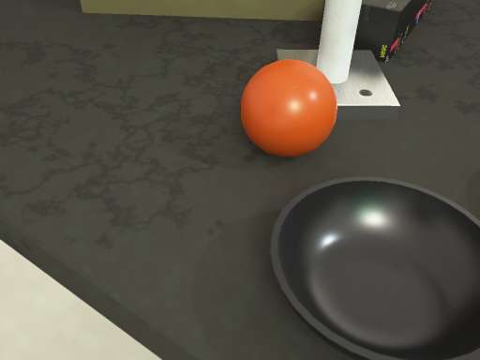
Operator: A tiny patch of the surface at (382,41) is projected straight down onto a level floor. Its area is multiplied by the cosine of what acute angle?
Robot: approximately 90 degrees
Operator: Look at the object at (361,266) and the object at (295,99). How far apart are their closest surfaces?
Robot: approximately 38 mm
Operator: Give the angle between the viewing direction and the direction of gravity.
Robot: approximately 49 degrees
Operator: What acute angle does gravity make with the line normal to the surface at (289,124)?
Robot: approximately 76 degrees
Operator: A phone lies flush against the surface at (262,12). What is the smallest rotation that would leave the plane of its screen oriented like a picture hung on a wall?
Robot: approximately 0 degrees
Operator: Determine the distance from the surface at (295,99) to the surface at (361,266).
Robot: approximately 92 mm
